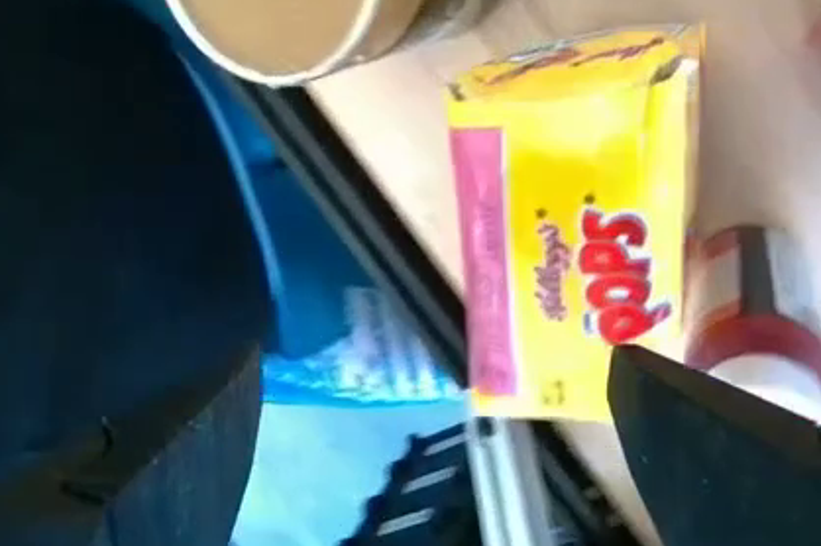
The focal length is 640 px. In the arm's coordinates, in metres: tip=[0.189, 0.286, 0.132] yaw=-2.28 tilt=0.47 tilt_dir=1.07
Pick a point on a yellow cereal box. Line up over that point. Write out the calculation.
Yellow cereal box: at (582, 238)
Going straight down, the gripper lands at: (530, 249)
Gap right in the image ≈ 0.012 m
Gap up in the image ≈ 0.005 m
Image right, in the arm's axes = (cos(yaw), sin(yaw)) = (cos(-2.28), sin(-2.28)) = (-0.651, -0.759)
Image up, in the arm's axes = (-sin(yaw), cos(yaw)) = (0.759, -0.651)
Move = gap right * image right + gap up * image up = 0.012 * (-0.651, -0.759) + 0.005 * (0.759, -0.651) = (-0.004, -0.012) m
Target = tip + move = (0.189, 0.286) + (-0.004, -0.012) = (0.185, 0.274) m
Distance to move = sqrt((-0.004)^2 + (-0.012)^2) = 0.013 m
Lined up before the move (within 0.02 m)? 0.013 < 0.02, so yes
